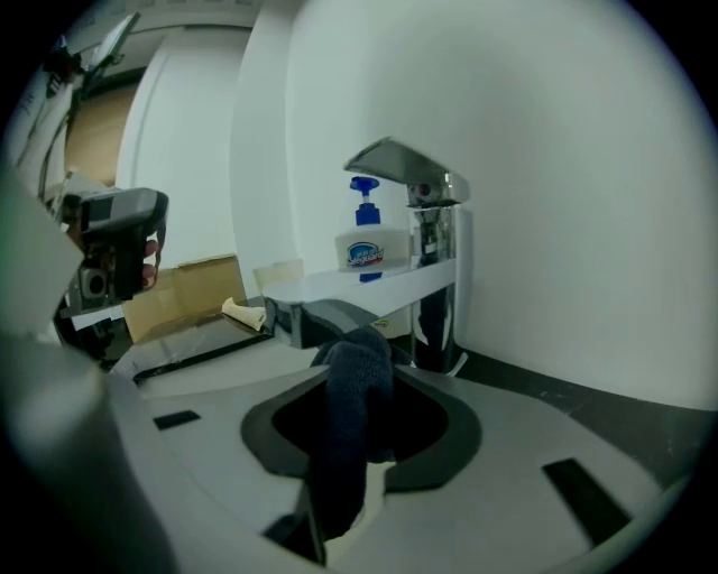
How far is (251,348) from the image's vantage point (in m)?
0.24

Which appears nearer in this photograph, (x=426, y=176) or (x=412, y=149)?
(x=412, y=149)

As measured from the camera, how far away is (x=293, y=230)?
56.6cm

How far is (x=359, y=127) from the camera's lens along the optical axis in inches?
9.24

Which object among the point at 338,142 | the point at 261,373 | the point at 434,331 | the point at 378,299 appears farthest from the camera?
the point at 338,142

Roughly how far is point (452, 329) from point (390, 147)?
131 millimetres

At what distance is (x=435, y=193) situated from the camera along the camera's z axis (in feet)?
0.33

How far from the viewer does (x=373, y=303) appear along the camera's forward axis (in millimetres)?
63

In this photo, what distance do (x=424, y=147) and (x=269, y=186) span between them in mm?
529

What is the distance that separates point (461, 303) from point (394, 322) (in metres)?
0.10

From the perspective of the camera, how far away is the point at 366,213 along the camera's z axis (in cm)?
19.1

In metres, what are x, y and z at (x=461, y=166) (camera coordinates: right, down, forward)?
(0.109, -0.127, 0.146)

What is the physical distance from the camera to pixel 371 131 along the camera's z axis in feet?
0.72

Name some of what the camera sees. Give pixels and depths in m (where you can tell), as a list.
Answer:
- spout (362, 297): 0.060 m
- dark blue cloth (350, 413)

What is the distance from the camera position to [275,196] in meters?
0.51

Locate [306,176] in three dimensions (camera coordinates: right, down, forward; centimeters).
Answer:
(-15.2, -29.9, 41.6)

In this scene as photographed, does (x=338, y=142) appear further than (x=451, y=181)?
Yes

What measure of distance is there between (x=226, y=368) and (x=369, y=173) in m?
0.29
